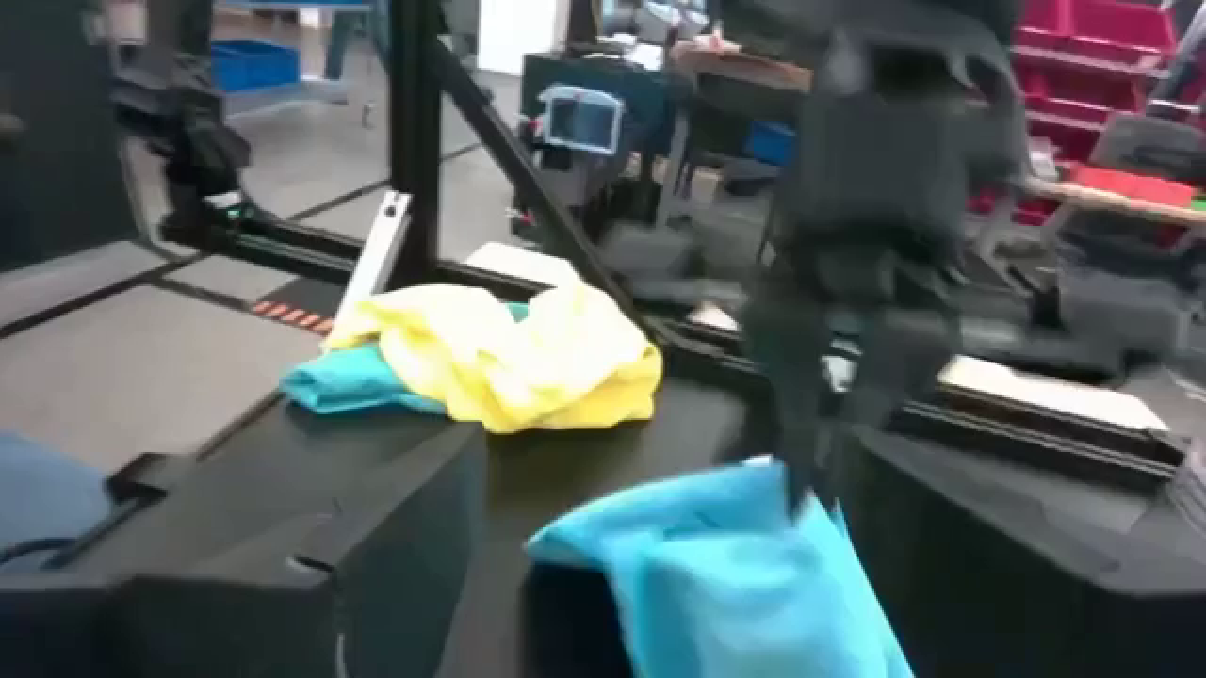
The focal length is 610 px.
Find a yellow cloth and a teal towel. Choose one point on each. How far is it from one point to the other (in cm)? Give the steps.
Yellow cloth: pixel (558, 370), depth ≈ 40.0 cm
Teal towel: pixel (345, 379), depth ≈ 42.0 cm
Gap in the image plane ≈ 14.8 cm
Depth gap = 42.0 - 40.0 = 2.0 cm
Distance = √(gap in the image plane² + depth gap²) = √(14.8² + 2.0²) = 14.9 cm
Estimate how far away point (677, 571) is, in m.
0.226
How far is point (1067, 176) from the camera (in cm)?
246.2
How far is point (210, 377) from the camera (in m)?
1.696
